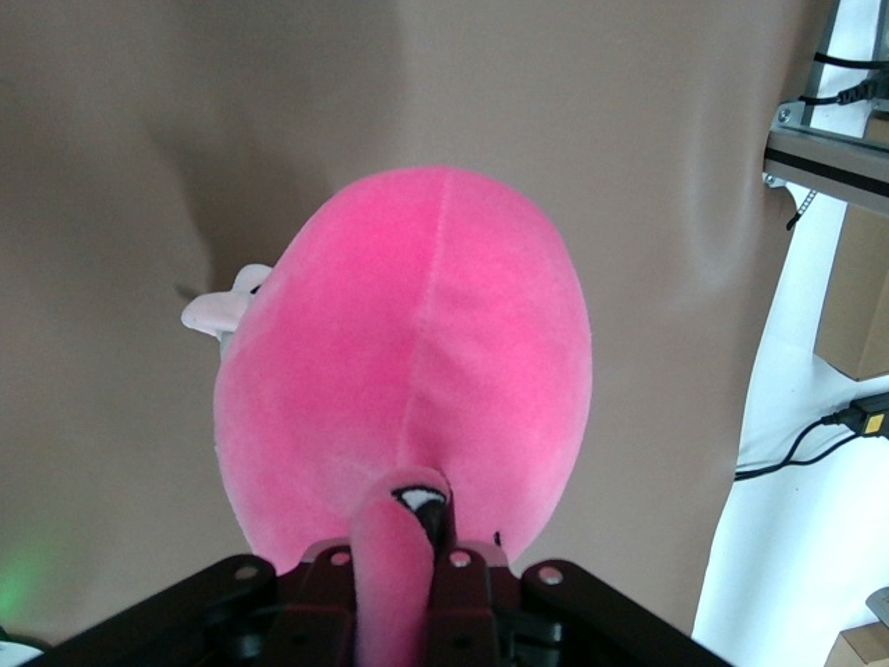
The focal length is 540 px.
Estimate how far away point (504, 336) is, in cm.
16.6
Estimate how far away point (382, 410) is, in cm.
15.4
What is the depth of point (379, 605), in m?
0.101
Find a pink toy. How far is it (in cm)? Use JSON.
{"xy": [409, 353], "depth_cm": 16.0}
